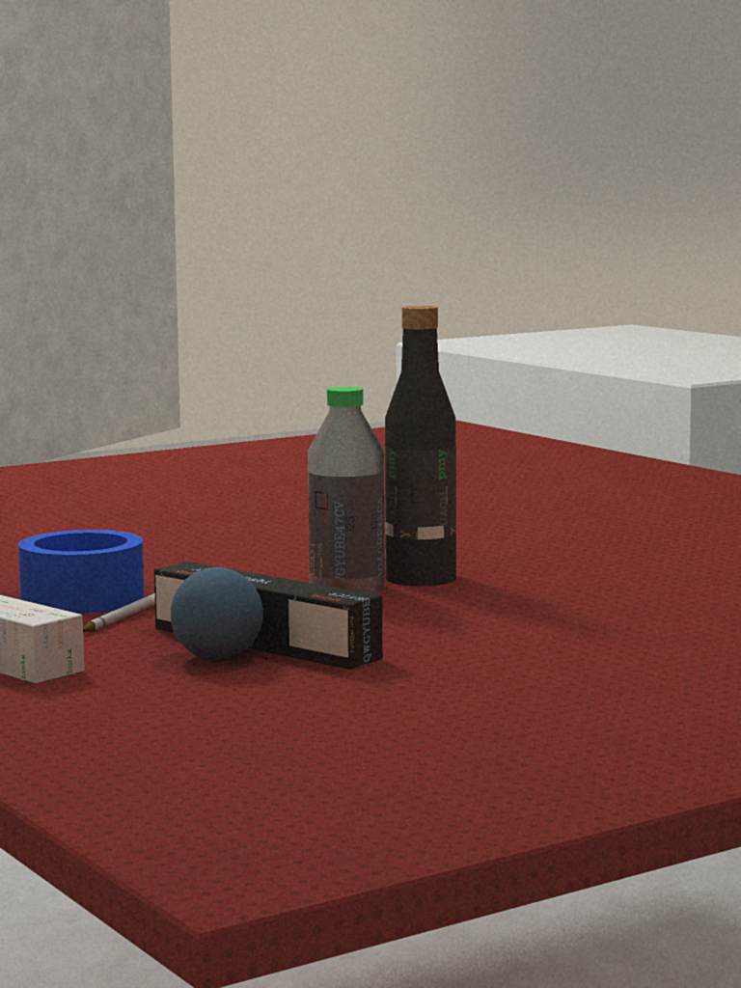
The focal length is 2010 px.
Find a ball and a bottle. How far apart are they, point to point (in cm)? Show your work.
Ball: at (216, 614), depth ≈ 141.9 cm
Bottle: at (346, 498), depth ≈ 163.3 cm
Difference in the image plane ≈ 12.1 cm
Depth difference = 163.3 - 141.9 = 21.4 cm
Straight-line distance = sqrt(difference in the image plane^2 + depth difference^2) = sqrt(12.1^2 + 21.4^2) = 24.6 cm
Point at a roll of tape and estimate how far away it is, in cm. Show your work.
Pixel: (82, 571)
Opposite edges: (19, 573), (142, 570)
Apparent size = sqrt((142 - 19)^2 + (573 - 570)^2) = 123 px
Real size ≈ 9.9 cm
Depth = focal length * real size / apparent size = 2010 * 9.9 / 123 = 161.8 cm
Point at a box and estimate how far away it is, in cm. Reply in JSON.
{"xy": [296, 617], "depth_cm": 145.0}
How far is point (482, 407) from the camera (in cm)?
320.9
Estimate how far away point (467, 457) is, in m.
2.346
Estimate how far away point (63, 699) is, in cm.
135.5
